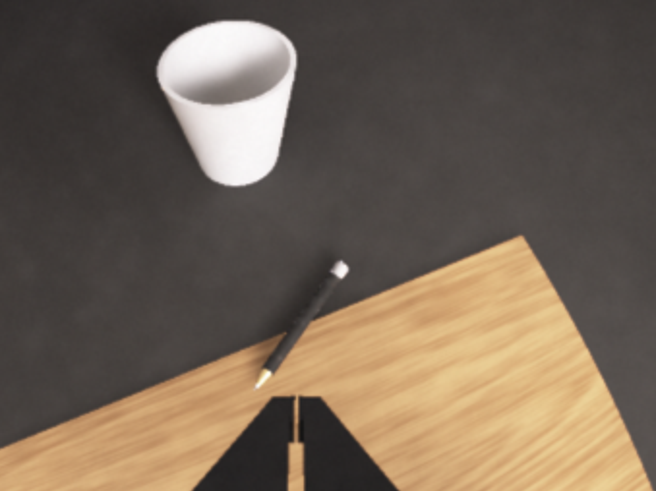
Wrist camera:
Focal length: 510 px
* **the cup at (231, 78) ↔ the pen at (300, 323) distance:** 16.4 cm
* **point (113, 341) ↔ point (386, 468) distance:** 17.1 cm
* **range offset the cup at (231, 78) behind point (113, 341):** 4.3 cm
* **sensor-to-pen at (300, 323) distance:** 27.6 cm
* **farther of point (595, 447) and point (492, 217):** point (492, 217)
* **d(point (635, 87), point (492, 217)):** 25.7 cm
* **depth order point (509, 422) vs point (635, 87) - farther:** point (635, 87)
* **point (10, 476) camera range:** 22.6 cm
